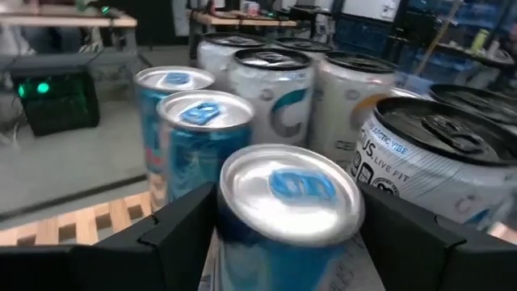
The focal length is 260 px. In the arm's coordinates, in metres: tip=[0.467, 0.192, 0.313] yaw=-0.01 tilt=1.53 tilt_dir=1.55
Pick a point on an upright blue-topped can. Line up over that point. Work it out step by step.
Upright blue-topped can: at (288, 212)
Going straight down, the gripper lands at: (284, 193)
Offset right in the image ~ -0.002 m
Offset up in the image ~ -0.022 m
Image right, in the arm's axes = (cos(yaw), sin(yaw)) = (cos(-0.01), sin(-0.01)) = (1.000, -0.010)
Image up, in the arm's axes = (-sin(yaw), cos(yaw)) = (0.010, 1.000)
Move = offset right * image right + offset up * image up = -0.002 * (1.000, -0.010) + (-0.022) * (0.010, 1.000) = (-0.002, -0.022) m
Goal = tip + move = (0.467, 0.192) + (-0.002, -0.022) = (0.465, 0.170) m
Length of the move = sqrt((-0.002)**2 + (-0.022)**2) = 0.022 m
Lined up already (within 0.02 m)? 0.022 >= 0.02, so no
